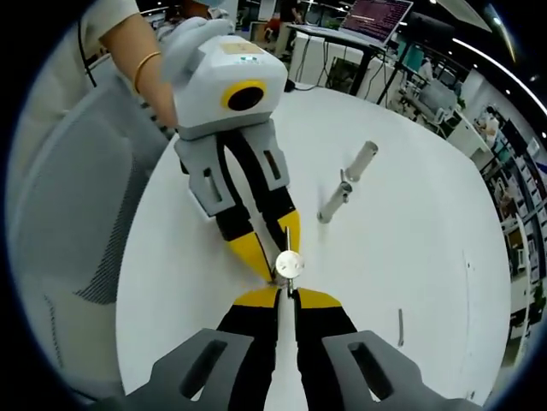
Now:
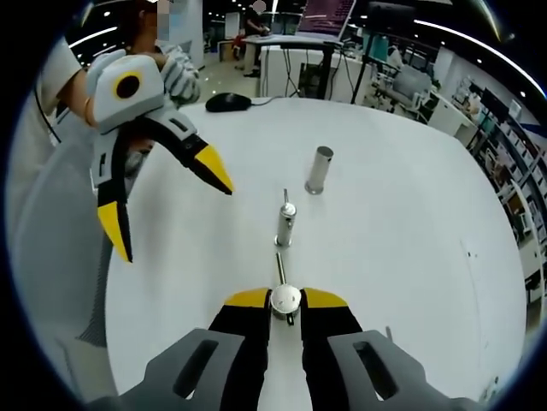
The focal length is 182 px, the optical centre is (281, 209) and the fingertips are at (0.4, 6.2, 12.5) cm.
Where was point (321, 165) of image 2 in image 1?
[365, 156]
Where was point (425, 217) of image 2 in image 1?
[437, 224]
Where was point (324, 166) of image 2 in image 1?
[367, 158]
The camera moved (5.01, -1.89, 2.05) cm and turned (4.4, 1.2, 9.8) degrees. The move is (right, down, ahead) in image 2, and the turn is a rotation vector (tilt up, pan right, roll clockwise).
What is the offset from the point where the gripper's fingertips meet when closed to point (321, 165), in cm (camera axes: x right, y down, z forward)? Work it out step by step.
In image 1: (365, 156)
Lens distortion: too large to triangulate
Depth: about 19.8 cm
Right of the camera: about 4.5 cm
Down from the camera: about -5.0 cm
Offset = (right, down, depth) - fingertips = (4.5, -5.0, 19.8) - (0.4, 6.2, 12.5) = (4.1, -11.2, 7.3) cm
Between the fingers? no
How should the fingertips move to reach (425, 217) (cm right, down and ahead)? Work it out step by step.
In image 1: (437, 224)
Lens distortion: too large to triangulate
Depth: about 23.2 cm
Right of the camera: about 23.8 cm
Down from the camera: about 1.4 cm
Offset = (right, down, depth) - fingertips = (23.8, 1.4, 23.2) - (0.4, 6.2, 12.5) = (23.4, -4.8, 10.7) cm
Between the fingers? no
